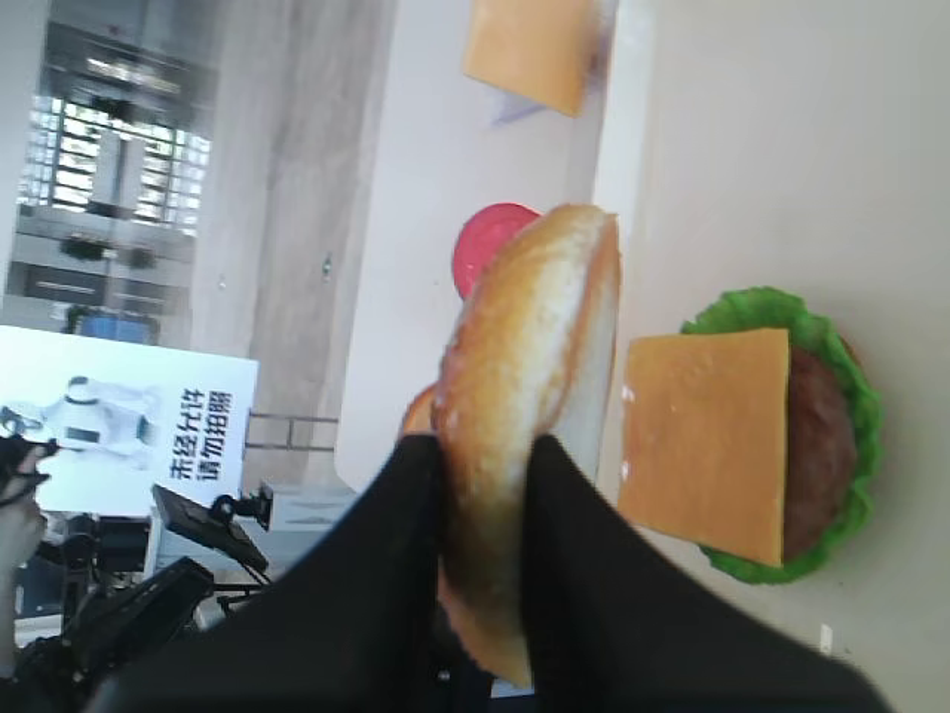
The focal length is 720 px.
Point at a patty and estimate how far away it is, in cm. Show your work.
Pixel: (823, 452)
Edges: (818, 539), (824, 364)
Span in pixels = sqrt((824 - 818)**2 + (539 - 364)**2) = 175 px
Real span ~ 6.4 cm
Distance = focal length * real span / span in pixels = 720 * 6.4 / 175 = 26.3 cm
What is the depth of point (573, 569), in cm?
7.8
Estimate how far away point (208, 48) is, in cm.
396.2
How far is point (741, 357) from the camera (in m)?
0.286
